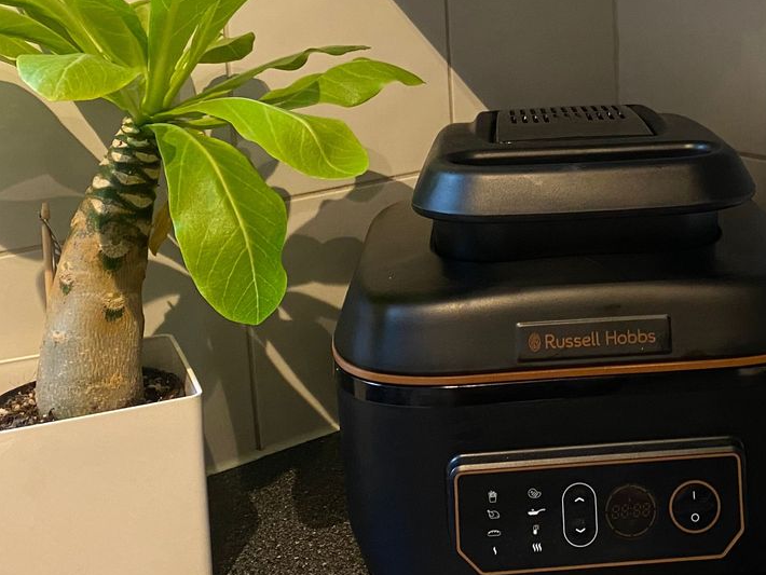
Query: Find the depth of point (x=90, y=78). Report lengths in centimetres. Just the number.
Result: 107.9
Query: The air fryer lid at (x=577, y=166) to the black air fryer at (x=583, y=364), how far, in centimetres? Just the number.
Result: 13.2
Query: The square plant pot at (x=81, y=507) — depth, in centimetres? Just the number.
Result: 119.0
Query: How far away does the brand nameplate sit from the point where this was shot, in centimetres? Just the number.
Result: 117.0
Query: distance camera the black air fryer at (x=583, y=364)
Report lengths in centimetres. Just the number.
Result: 117.1
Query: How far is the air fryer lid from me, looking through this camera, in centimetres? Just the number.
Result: 120.3
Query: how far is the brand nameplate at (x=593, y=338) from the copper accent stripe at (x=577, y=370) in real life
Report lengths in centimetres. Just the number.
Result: 2.4
